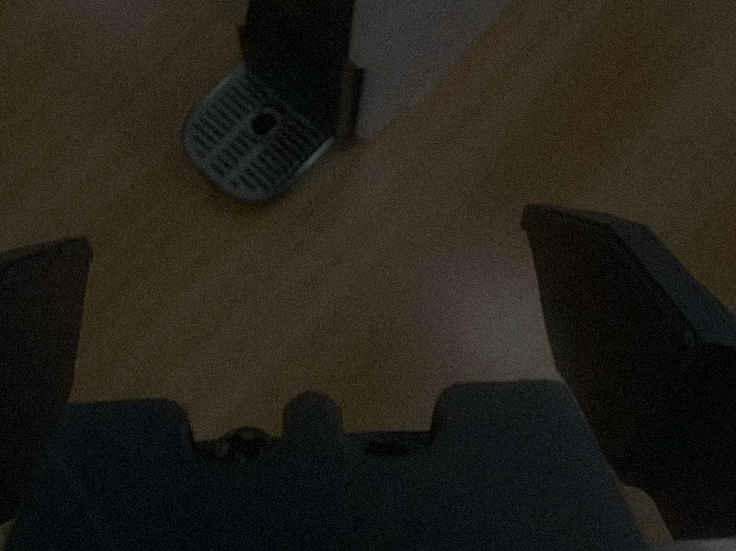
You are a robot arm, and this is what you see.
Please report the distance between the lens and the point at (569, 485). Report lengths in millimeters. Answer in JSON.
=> {"answer_mm": 52}
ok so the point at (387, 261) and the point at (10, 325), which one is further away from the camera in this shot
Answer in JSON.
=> {"answer": "point at (387, 261)"}
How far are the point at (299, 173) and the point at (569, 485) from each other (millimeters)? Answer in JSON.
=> {"answer_mm": 320}
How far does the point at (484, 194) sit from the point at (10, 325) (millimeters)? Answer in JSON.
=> {"answer_mm": 334}
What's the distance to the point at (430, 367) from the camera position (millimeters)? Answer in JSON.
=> {"answer_mm": 357}
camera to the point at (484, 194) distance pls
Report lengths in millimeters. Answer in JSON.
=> {"answer_mm": 387}
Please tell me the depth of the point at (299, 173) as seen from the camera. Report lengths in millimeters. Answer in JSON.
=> {"answer_mm": 355}
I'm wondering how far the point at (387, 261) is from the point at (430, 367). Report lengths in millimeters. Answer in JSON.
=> {"answer_mm": 73}
